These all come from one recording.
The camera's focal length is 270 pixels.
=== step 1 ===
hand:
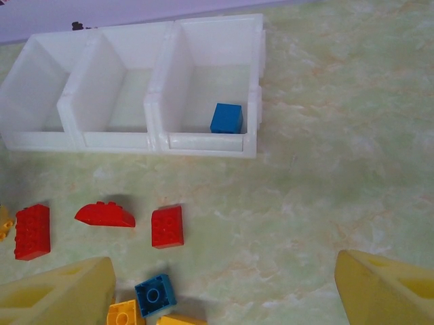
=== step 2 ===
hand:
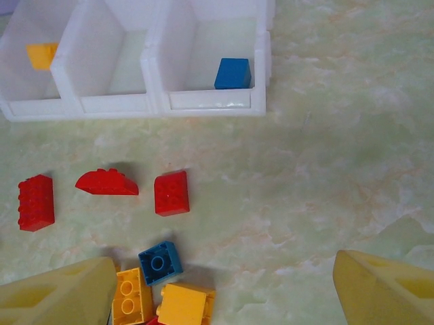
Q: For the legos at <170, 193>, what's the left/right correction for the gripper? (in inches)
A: Left by 2 inches.
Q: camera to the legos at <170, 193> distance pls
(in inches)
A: 11 inches.
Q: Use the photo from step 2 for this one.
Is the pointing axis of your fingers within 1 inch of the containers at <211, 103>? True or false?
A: True.
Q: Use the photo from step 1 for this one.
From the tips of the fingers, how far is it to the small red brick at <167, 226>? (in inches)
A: 9 inches.
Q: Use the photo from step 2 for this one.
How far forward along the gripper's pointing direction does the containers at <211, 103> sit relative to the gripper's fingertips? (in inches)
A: 9 inches.
